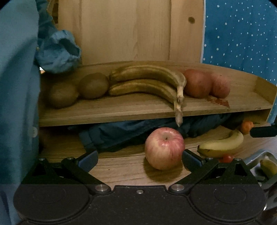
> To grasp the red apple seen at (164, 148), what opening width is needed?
5.8 cm
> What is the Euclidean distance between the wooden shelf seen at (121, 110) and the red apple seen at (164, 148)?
9.5 cm
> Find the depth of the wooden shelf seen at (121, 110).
21.4 cm
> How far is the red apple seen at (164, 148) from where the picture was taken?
16.7 cm
